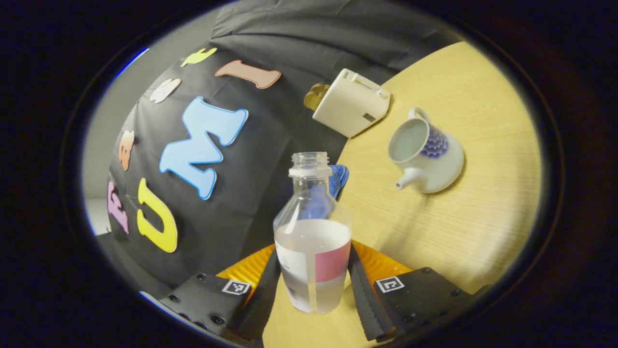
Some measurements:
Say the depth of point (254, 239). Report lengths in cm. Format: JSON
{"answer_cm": 49.7}
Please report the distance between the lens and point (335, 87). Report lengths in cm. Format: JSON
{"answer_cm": 30.2}
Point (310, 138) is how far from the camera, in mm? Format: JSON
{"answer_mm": 534}
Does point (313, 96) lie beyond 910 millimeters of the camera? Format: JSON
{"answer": false}
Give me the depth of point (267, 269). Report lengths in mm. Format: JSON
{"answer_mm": 91}
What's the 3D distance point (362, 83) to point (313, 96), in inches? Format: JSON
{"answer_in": 6.0}
